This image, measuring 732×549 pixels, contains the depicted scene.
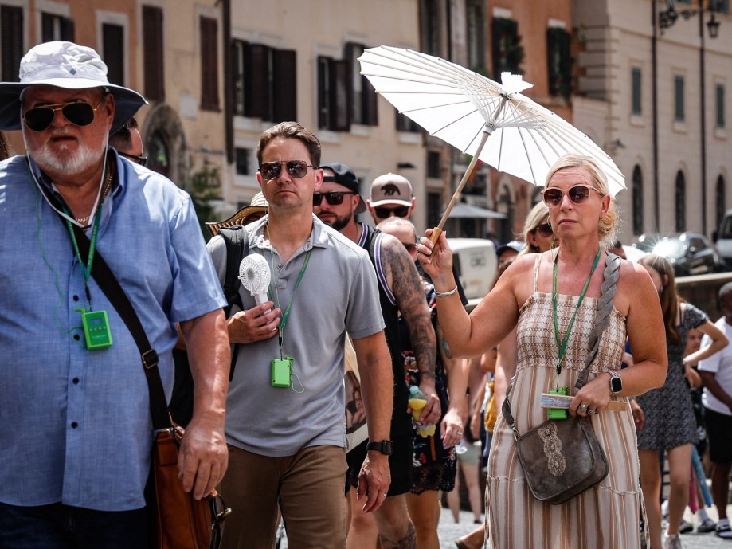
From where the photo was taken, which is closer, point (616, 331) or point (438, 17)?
point (616, 331)

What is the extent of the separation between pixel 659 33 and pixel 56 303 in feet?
161

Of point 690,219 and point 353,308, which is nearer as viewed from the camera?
point 353,308

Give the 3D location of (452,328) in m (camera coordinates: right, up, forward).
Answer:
(0.31, -0.19, 5.85)

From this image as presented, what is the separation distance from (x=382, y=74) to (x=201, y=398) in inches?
107

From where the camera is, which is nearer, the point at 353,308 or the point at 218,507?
the point at 218,507

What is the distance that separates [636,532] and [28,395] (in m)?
2.30

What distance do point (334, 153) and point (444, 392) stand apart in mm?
28133

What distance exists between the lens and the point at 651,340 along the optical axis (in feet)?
18.8

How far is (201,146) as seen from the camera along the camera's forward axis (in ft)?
102

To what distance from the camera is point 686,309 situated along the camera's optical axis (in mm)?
10311

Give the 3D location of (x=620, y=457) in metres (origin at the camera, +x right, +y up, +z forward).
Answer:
(0.87, -0.62, 5.60)

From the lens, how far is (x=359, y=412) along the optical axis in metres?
6.91

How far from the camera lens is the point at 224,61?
3218 centimetres

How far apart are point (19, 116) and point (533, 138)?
8.24ft

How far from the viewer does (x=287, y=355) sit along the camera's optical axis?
5.69 meters

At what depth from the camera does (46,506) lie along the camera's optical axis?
14.1ft

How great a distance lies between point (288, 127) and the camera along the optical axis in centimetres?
595

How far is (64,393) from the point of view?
4.26m

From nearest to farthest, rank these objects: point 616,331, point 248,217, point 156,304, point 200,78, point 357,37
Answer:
point 156,304 → point 616,331 → point 248,217 → point 200,78 → point 357,37

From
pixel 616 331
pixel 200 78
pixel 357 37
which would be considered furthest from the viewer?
pixel 357 37

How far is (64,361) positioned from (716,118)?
53146 millimetres

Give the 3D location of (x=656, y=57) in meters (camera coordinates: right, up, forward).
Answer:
(9.07, 6.76, 51.37)
